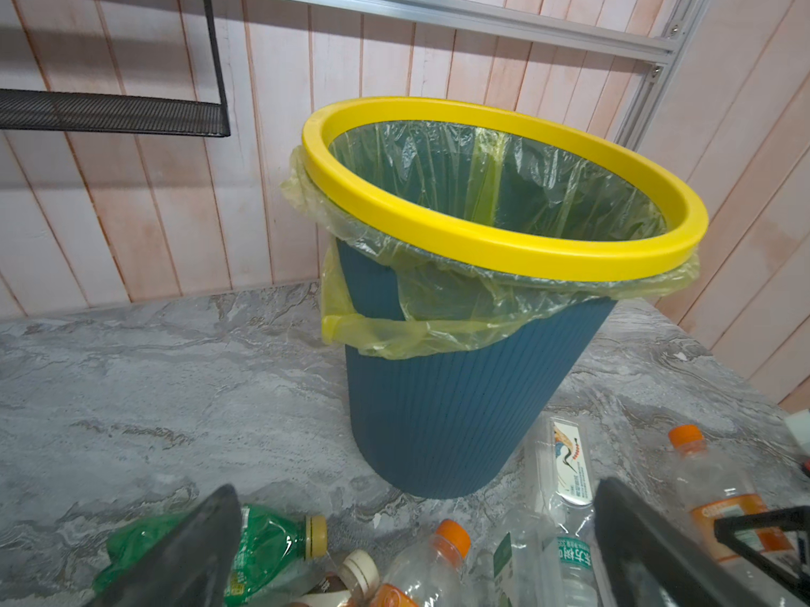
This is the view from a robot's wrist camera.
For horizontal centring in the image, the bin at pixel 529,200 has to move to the left.
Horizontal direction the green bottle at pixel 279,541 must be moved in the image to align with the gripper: right.
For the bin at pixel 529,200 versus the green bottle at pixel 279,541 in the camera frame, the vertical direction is up.
